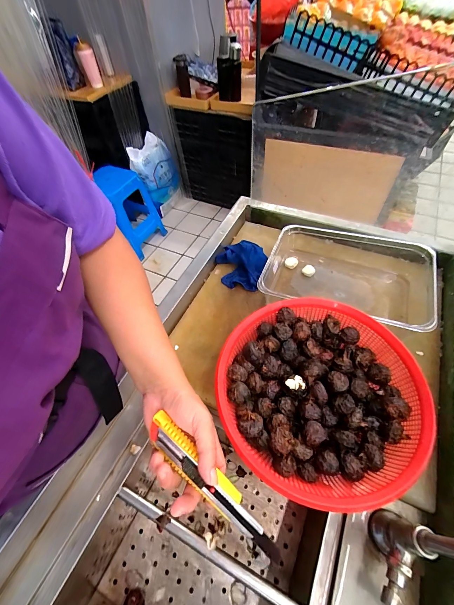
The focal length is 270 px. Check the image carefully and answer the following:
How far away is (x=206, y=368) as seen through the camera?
49.9 centimetres

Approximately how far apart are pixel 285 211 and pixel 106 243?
52.3 centimetres

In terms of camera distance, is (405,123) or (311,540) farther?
(405,123)

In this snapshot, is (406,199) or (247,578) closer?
(247,578)

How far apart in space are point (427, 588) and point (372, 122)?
1.397m

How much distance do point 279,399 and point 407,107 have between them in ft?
4.265

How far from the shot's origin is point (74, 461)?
1.375ft

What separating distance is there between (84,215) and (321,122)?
1401 mm

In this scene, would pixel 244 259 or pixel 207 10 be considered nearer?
pixel 244 259

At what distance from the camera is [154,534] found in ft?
1.662

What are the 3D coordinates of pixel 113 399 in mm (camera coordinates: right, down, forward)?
(-166, 142, 394)

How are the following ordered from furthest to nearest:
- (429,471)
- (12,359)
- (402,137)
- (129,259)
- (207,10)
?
(207,10) > (402,137) > (429,471) > (129,259) > (12,359)

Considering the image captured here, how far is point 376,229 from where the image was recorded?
637 millimetres

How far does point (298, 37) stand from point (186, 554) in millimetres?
1650

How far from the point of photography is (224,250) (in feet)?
2.196

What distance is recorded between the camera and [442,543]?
0.267 m

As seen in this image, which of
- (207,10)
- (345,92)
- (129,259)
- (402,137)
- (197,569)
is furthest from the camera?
(207,10)

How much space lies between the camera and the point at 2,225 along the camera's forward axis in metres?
0.177

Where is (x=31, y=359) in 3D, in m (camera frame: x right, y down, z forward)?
(-0.147, 0.043, 0.202)

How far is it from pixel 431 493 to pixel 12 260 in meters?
0.570

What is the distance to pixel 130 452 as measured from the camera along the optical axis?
17.93 inches

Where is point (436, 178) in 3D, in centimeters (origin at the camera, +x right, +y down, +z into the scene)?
(157.6, -93.4, 202.0)

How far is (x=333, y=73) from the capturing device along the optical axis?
111.6cm
